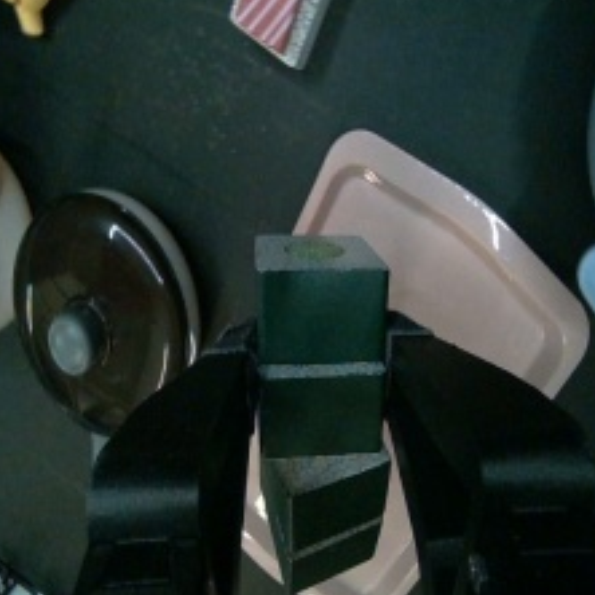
Q1. What distance is the spot at pixel [218, 376] from the camera at?
A: 0.070 meters B: 0.101 meters C: 0.144 meters
A1. B: 0.101 meters

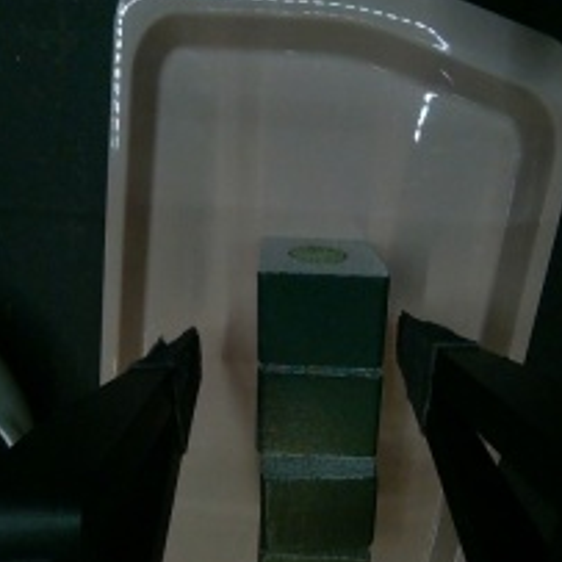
Q2. What distance is the spot at pixel [391, 242] from the camera at?
A: 0.151 meters B: 0.014 meters C: 0.031 meters D: 0.069 meters
A2. A: 0.151 meters

